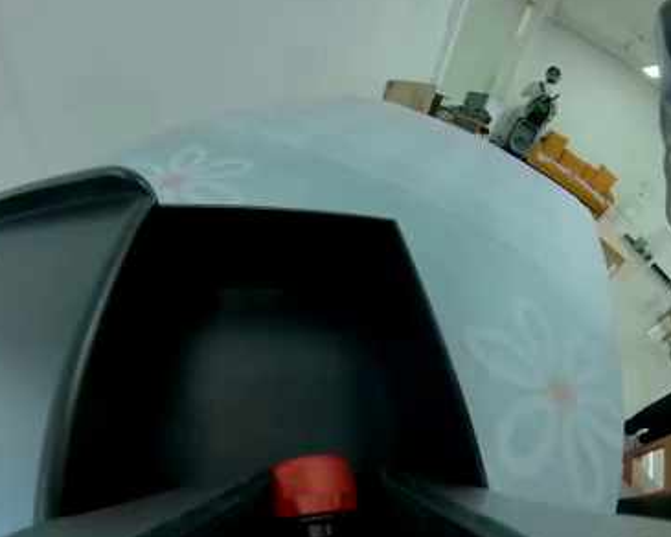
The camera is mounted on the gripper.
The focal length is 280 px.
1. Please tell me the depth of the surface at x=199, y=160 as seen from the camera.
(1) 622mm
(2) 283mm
(2) 283mm
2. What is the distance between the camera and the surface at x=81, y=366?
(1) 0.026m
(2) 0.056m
(2) 0.056m
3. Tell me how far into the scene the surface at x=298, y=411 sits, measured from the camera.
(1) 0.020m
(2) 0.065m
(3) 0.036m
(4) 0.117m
(4) 0.117m
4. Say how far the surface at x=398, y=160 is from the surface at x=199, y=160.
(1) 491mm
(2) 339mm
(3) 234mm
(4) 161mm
(3) 234mm
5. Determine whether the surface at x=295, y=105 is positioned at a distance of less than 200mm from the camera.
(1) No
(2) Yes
(1) No
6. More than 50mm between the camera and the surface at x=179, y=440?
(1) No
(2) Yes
(2) Yes
